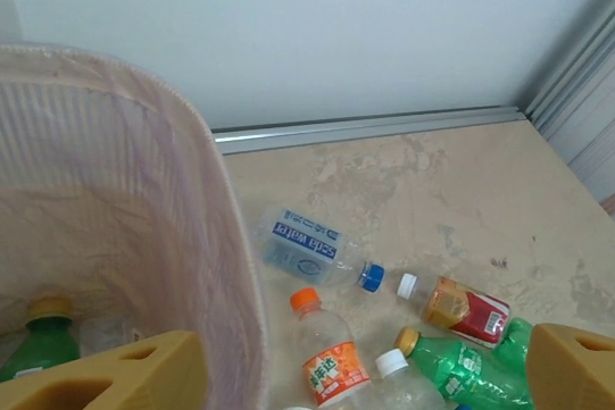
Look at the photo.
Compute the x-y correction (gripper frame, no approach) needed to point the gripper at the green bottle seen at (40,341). left by 25.9 cm and down by 19.8 cm
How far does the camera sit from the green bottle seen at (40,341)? 35.5 cm
